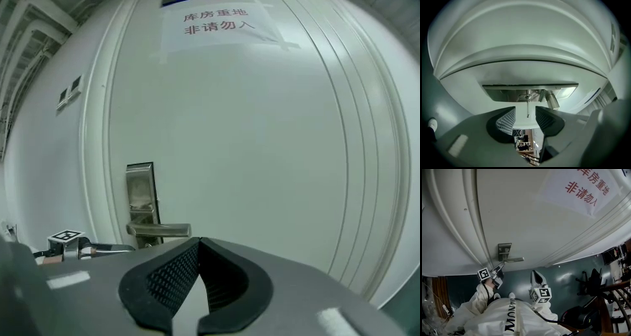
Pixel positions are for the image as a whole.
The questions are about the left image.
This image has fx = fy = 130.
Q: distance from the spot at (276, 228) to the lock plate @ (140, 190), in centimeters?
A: ~29.1 cm
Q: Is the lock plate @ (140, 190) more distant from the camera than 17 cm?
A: Yes
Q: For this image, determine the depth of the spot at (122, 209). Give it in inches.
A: ~10.2 in
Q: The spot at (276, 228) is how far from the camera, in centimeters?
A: ~22.3 cm
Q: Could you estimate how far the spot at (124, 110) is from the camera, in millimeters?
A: ~257 mm
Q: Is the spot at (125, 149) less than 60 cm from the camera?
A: Yes
